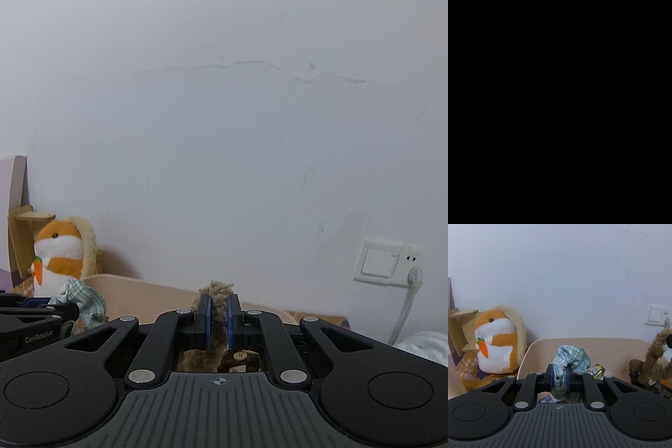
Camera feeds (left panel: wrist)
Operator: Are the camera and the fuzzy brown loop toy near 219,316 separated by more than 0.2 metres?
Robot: Nope.
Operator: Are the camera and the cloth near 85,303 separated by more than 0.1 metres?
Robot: Yep.
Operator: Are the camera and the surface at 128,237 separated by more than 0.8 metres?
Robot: Nope.
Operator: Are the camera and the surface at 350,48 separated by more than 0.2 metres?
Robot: Yep.
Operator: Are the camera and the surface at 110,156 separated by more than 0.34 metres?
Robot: Yep.
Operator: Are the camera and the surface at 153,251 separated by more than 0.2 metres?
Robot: Yep.
